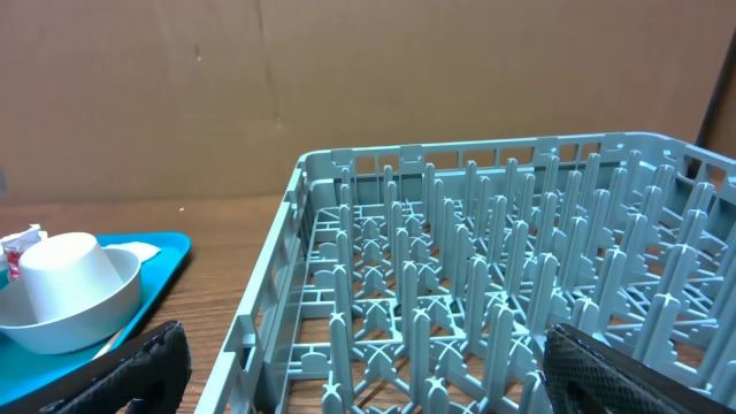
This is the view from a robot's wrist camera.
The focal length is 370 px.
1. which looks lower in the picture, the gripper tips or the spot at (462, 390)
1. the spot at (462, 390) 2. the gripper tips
1.
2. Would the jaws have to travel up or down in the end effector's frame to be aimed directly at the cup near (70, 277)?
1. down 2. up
1.
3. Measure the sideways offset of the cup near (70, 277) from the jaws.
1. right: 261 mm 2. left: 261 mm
2.
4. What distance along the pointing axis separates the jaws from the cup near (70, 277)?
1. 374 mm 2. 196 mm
2.
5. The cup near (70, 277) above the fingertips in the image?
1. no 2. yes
2.
